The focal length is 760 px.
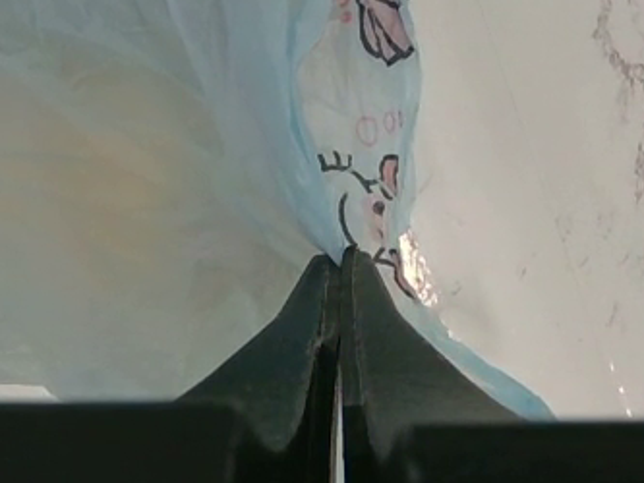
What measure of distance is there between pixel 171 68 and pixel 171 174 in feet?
0.152

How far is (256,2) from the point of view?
1.060ft

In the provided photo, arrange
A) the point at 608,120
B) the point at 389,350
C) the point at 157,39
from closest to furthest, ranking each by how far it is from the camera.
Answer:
the point at 389,350
the point at 157,39
the point at 608,120

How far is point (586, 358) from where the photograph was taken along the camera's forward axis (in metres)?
0.407

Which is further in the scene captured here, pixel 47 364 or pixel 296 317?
pixel 47 364

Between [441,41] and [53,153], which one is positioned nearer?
[53,153]

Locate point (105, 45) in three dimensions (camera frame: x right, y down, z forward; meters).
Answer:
(-0.092, -0.083, 0.319)

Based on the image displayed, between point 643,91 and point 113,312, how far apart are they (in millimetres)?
285

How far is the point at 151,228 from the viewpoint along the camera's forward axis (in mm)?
336

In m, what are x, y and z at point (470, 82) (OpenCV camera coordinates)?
(0.072, -0.077, 0.360)

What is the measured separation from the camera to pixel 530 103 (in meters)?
0.370

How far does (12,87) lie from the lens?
12.39 inches

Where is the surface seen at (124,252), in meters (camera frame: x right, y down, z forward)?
(-0.086, 0.004, 0.336)

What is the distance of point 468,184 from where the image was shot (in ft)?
1.214

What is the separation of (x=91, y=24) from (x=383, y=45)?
0.419ft

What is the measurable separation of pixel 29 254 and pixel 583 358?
28.1cm

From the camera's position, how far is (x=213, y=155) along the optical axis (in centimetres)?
33.4

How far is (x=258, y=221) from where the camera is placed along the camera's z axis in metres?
0.342

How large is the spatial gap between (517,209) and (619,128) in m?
0.071

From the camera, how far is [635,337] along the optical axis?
41.3cm

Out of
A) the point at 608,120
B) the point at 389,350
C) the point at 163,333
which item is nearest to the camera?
the point at 389,350

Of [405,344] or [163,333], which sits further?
[163,333]

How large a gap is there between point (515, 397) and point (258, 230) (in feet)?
0.537
